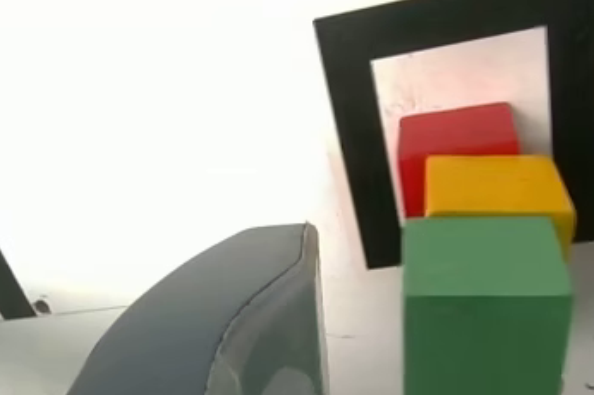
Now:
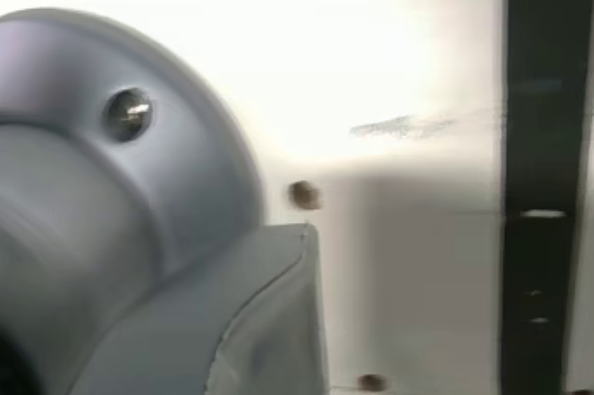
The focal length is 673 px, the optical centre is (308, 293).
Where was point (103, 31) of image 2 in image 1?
out of view
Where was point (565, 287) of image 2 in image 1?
out of view
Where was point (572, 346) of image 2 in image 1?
[14, 273]
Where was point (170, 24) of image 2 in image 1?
out of view
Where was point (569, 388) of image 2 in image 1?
[31, 301]
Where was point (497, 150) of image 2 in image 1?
out of view
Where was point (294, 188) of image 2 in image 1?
out of view
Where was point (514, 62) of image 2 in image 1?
out of view
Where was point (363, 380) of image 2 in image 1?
out of view
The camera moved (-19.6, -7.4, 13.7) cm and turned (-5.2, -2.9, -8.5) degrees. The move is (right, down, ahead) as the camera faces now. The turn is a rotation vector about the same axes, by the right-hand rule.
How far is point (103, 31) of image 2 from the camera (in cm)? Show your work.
Same point in image 1: out of view, so can't triangulate
Depth ~ 16.3 cm
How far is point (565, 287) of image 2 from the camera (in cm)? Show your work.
Same point in image 1: out of view, so can't triangulate
Depth ~ 18.0 cm
